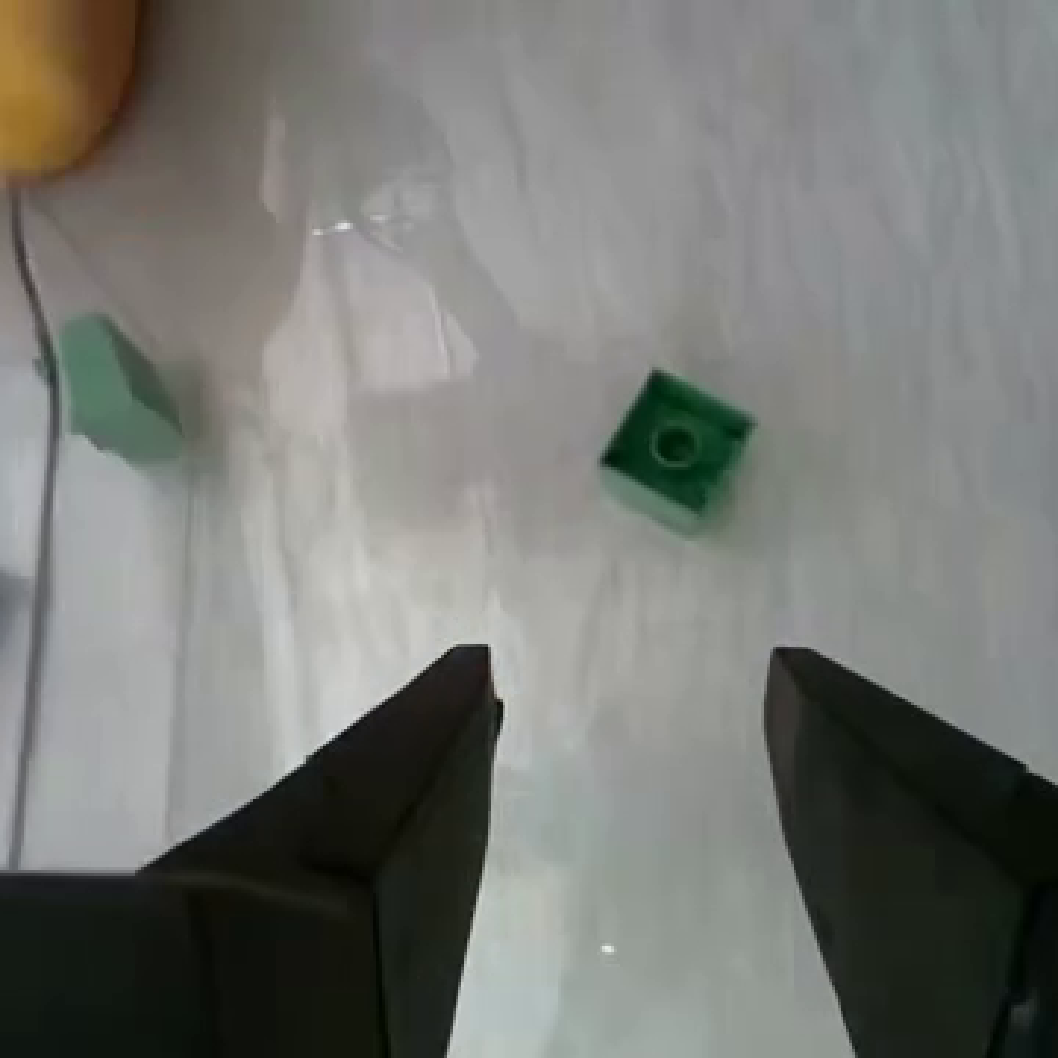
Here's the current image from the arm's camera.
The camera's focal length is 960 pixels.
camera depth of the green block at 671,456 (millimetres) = 267
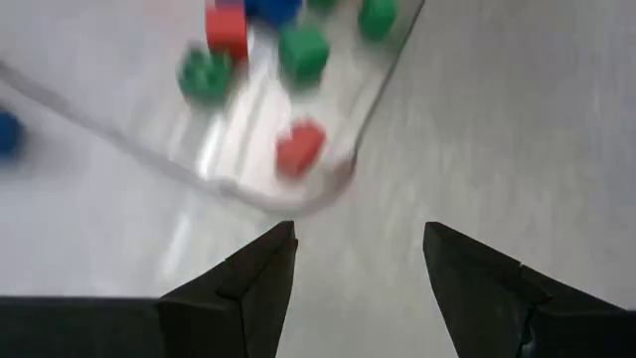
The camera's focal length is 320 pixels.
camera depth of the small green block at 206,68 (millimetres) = 243
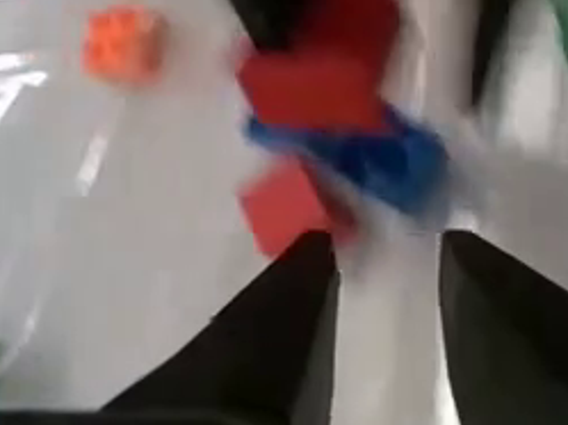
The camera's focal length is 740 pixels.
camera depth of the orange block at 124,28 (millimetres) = 365
